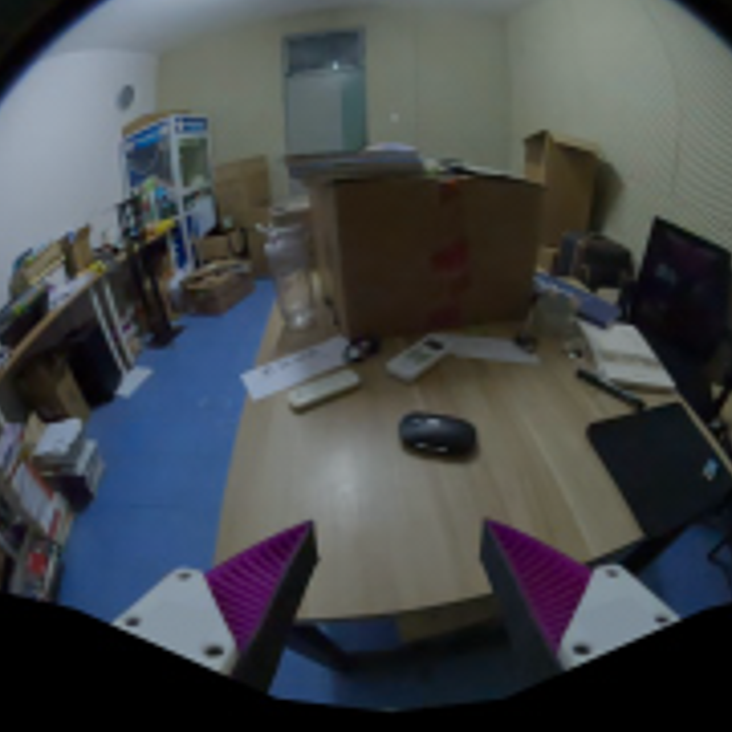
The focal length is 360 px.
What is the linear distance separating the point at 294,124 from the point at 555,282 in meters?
3.433

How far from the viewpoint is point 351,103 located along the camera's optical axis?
2.925m

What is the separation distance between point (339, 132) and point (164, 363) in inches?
110.39

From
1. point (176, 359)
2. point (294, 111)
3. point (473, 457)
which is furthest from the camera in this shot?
point (294, 111)

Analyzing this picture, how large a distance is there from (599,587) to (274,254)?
69.4 cm

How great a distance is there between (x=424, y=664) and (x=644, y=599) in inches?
38.69

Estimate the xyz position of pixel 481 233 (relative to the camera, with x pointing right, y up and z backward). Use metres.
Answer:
(0.209, 0.247, -0.600)

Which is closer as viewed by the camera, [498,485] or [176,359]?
[498,485]

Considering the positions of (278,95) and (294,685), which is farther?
(278,95)

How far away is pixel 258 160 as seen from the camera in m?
2.931

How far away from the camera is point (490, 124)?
298.0cm

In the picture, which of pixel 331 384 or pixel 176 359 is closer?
pixel 331 384

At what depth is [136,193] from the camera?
2.566 meters

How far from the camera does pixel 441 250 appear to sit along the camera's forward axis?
607 mm

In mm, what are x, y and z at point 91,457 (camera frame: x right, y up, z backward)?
(-1338, -404, -1272)

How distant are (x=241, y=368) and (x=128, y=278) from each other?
1.541 meters

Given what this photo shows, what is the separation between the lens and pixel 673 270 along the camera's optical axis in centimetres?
102.4

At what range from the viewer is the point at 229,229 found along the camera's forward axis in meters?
3.109

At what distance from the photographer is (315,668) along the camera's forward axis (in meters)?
0.705

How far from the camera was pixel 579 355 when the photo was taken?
1.975 ft

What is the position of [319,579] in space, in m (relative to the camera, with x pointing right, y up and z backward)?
(-0.051, -0.216, -0.314)

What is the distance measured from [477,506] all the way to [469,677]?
29.29 inches

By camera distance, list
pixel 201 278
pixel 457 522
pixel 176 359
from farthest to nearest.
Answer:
pixel 201 278
pixel 176 359
pixel 457 522
